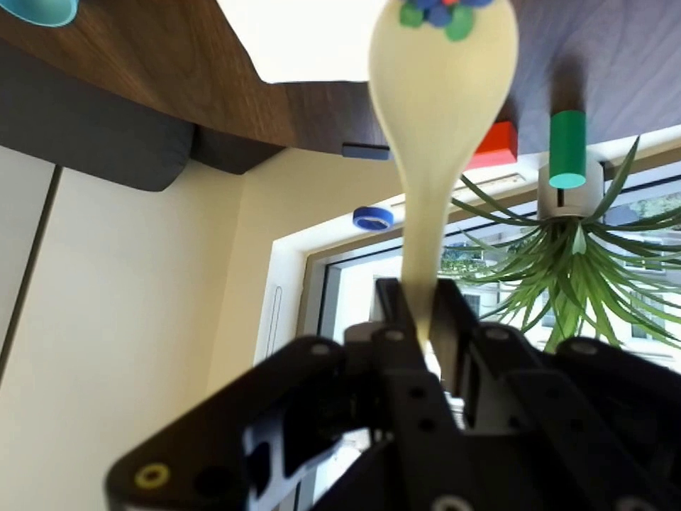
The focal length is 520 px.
Now find how far the point at 141,114 is from the point at 219,198. Answer in m. -> Roughly 0.46 metres.
Say the depth of the point at 219,198. Answer in m. -> Roughly 1.78 metres.
From where this photo was taken, how far away is the point at 79,125 (m)? -> Roughly 1.31 metres.
which is nearer, the point at 455,216 or the point at 203,129 -> The point at 455,216.
Tell me how far into the scene the point at 252,309 sits, measured from the camera. Answer in m. -> Roughly 1.56 metres.
What depth would a depth sensor at the camera report for the point at 438,426 (m)? -> Roughly 0.09 metres.
